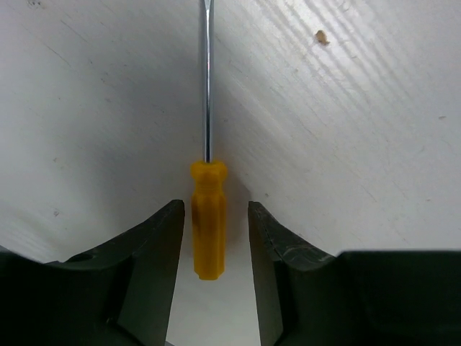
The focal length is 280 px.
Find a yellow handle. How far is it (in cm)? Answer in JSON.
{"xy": [209, 200], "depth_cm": 13.9}
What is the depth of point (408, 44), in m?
0.120
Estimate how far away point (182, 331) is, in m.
0.206
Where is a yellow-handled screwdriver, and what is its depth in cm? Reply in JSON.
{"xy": [209, 172], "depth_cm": 13.5}
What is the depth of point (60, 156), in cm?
14.5
